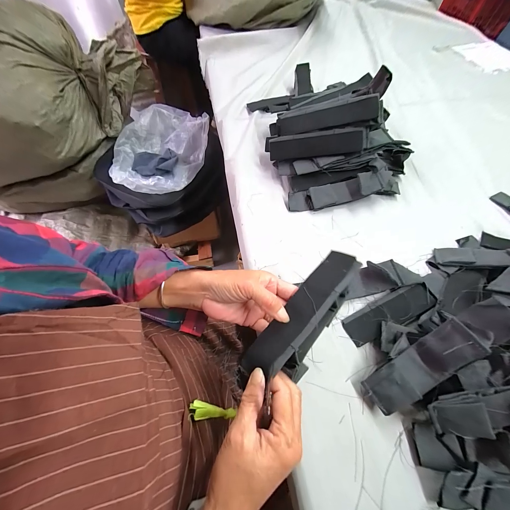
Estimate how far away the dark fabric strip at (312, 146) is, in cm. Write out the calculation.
Edges: (268, 150), (367, 138)
True span ≈ 20.6 cm
Apparent span = sqrt((367 - 268)^2 + (150 - 138)^2) = 100 px
Focal length ≈ 220 px
Distance = focal length * true span / apparent span = 220 * 20.6 / 100 = 45.3 cm
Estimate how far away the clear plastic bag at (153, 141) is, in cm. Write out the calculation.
Edges: (113, 147), (206, 147)
True span ≈ 36.1 cm
Apparent span = 206 - 113 = 93 px
Distance = focal length * true span / apparent span = 220 * 36.1 / 93 = 85.4 cm
